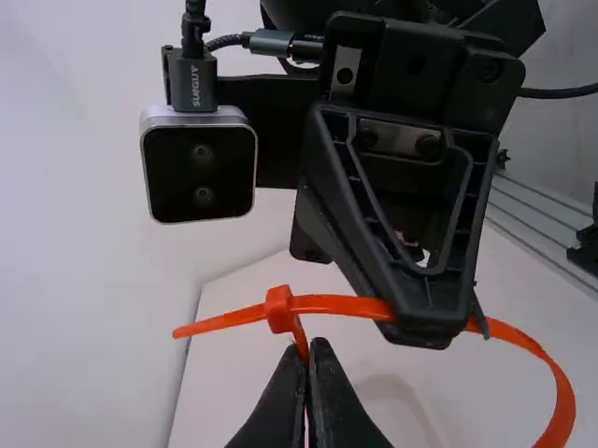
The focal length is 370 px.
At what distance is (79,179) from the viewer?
2.315 ft

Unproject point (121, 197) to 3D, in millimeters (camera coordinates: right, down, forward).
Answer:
(-423, -69, 828)

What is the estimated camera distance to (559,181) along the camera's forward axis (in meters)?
1.017

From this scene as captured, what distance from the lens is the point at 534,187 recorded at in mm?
717

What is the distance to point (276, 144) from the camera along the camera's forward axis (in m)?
0.158

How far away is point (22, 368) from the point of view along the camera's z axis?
0.433 m

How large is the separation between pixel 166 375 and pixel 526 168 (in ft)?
3.326

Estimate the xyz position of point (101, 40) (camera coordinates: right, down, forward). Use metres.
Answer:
(-0.430, -0.391, 0.755)

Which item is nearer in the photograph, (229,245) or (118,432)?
(118,432)

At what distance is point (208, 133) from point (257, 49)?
61 millimetres

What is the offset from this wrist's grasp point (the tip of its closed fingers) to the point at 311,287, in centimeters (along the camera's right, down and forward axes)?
(0.9, 9.5, 69.9)

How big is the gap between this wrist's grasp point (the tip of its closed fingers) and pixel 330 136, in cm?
6.6

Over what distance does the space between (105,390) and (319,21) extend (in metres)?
0.577

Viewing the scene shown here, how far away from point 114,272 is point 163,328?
0.156 meters

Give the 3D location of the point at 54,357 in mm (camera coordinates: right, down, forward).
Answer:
(-335, 173, 479)

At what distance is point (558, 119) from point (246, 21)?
820 millimetres

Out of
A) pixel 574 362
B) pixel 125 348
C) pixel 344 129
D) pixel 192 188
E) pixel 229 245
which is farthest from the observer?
pixel 229 245

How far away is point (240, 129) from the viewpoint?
0.134 metres

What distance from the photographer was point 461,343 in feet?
1.710

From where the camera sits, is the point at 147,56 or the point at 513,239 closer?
the point at 513,239

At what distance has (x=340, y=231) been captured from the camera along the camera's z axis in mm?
107

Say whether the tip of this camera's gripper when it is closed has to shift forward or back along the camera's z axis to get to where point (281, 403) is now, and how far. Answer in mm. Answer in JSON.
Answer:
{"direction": "back", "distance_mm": 32}

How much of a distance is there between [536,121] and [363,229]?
3.477 feet

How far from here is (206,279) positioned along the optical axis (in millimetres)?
1013

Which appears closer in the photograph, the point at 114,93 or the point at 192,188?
the point at 192,188

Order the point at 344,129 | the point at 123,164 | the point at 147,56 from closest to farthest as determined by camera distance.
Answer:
1. the point at 344,129
2. the point at 147,56
3. the point at 123,164

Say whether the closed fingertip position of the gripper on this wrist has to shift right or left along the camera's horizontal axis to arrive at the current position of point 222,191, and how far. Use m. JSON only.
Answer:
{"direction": "left", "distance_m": 0.034}
